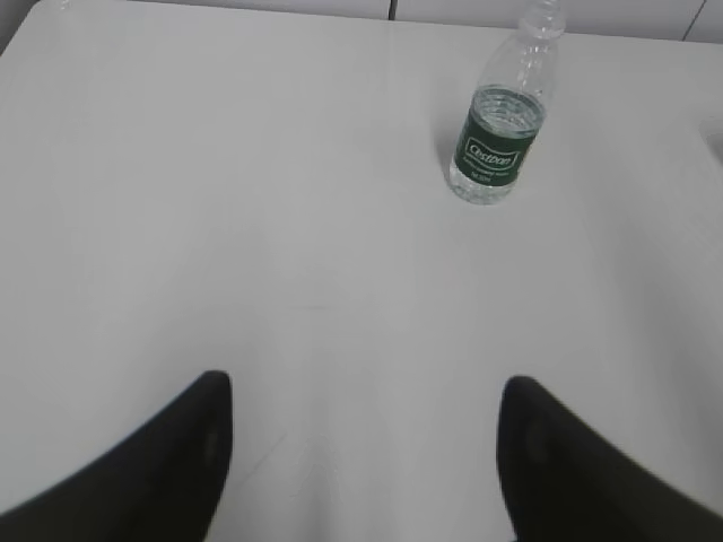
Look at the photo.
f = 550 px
<question>How far must the fingertips go to be at the bottle?
1: 34.6 cm
2: 61.9 cm</question>
<answer>1</answer>
